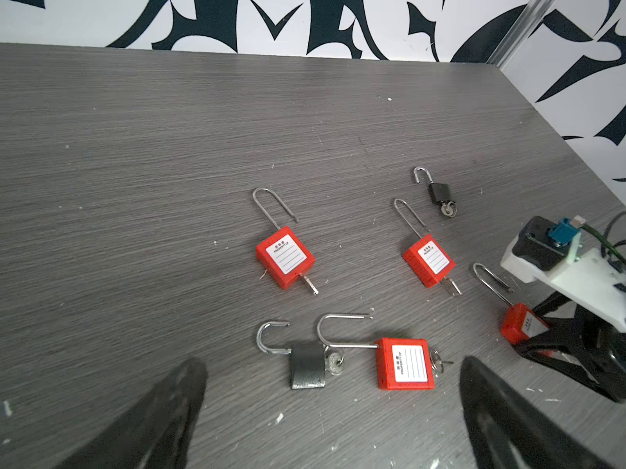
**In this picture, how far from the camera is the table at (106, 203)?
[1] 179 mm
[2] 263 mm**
2

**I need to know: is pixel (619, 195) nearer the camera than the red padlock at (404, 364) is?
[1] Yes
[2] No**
2

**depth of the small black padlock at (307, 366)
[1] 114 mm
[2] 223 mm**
2

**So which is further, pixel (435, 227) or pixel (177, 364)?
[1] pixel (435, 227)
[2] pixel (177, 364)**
1

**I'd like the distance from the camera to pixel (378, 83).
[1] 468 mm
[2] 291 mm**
1

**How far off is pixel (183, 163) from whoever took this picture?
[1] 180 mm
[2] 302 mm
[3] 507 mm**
2

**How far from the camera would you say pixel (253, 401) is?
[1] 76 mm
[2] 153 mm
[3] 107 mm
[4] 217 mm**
4

